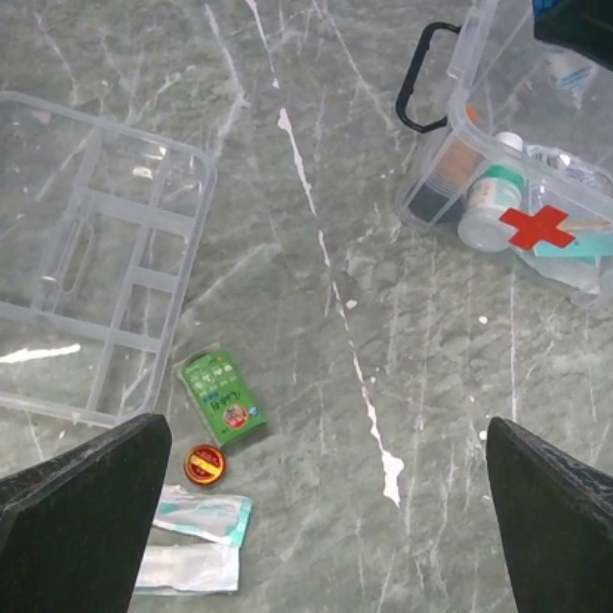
the green packet at <227, 403> along-axis offset from the gripper tips ... 13.5 cm
the green packet at <227, 403> left-right offset from the jaws ... left 8.1 cm
